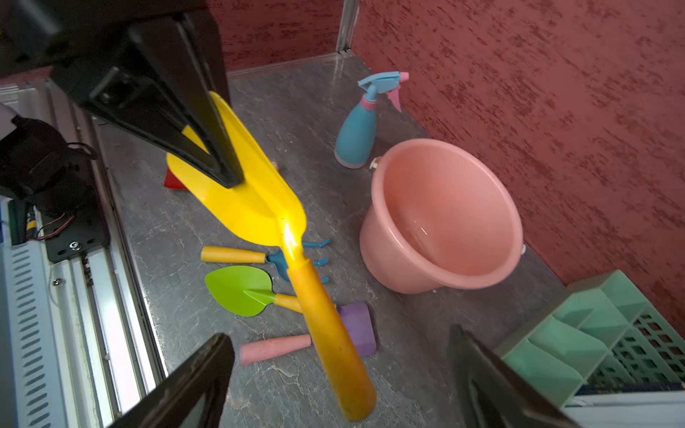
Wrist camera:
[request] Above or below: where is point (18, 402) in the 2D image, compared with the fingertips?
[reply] below
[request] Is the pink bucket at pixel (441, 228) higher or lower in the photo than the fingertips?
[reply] higher
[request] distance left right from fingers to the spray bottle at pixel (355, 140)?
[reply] 3.2 centimeters right
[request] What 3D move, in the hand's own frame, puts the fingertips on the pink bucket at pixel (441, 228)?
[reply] 19.3 centimeters right / 14.6 centimeters down / 33.3 centimeters forward
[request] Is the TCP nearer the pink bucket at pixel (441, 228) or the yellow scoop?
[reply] the yellow scoop
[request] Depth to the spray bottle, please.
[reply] 49.6 centimeters
